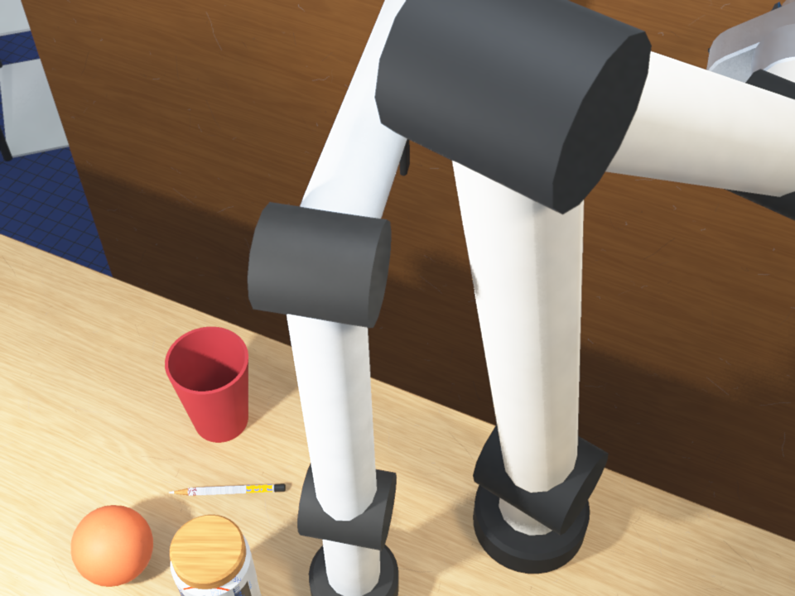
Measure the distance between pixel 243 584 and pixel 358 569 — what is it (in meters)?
0.089

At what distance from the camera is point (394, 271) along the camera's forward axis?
4.592 ft

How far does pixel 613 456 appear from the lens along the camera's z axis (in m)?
1.494

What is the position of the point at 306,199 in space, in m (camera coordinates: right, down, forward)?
(-0.048, -0.052, 0.550)

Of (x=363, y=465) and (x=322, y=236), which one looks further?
(x=363, y=465)

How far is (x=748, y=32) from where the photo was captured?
76.3cm

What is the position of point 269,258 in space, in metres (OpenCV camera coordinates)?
(-0.063, -0.019, 0.510)

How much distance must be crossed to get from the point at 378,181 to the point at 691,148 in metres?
0.167

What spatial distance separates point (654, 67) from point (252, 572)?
0.528 m

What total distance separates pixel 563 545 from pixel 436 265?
552 mm

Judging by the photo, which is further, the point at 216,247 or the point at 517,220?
the point at 216,247

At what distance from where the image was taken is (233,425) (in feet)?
3.126

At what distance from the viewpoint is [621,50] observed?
0.376m

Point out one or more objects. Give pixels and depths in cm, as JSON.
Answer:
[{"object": "jar", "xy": [213, 559], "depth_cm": 77.6}, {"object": "ball", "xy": [112, 545], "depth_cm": 83.9}]

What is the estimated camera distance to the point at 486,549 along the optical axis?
0.893 metres

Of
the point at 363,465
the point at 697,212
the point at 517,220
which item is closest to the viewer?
the point at 517,220

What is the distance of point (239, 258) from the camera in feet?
5.063

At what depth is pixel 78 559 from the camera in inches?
33.26
